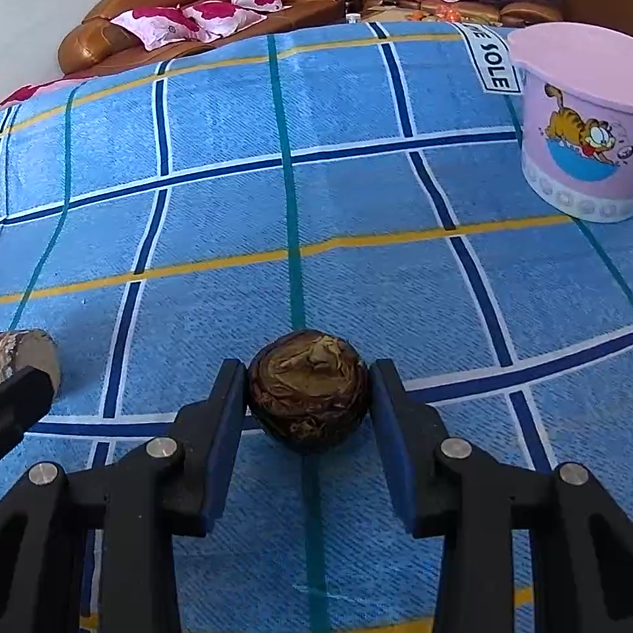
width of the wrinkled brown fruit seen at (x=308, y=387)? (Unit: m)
My estimate is 0.034 metres.
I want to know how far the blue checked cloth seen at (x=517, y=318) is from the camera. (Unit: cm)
About 14.9 centimetres from the camera.
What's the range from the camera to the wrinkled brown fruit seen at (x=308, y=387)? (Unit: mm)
About 108 millimetres.
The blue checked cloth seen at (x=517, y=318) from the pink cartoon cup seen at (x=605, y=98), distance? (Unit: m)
roughly 0.105 metres
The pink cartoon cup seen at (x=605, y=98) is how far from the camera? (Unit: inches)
It's 5.0 inches away.
